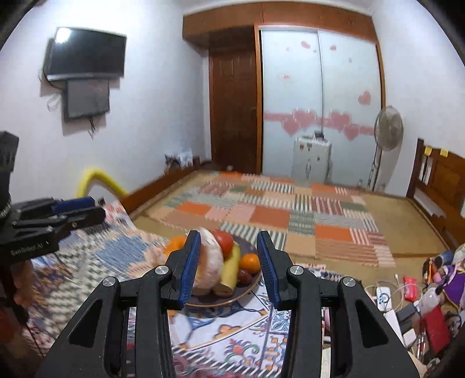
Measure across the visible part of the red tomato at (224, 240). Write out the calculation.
Physical span ≈ 4.4 cm
Endpoints: (219, 229), (230, 253)
Span in the image = √((230 − 219)² + (253 − 229)²) = 26 px
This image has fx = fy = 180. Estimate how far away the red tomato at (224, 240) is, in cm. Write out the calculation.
Depth = focal length × physical span / span in the image = 180 × 4.4 / 26 = 30.5 cm
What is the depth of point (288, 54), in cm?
153.0
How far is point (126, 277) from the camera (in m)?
0.29
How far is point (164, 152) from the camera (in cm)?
200.9
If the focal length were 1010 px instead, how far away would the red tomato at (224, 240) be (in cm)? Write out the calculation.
Depth = focal length × physical span / span in the image = 1010 × 4.4 / 26 = 170.9 cm
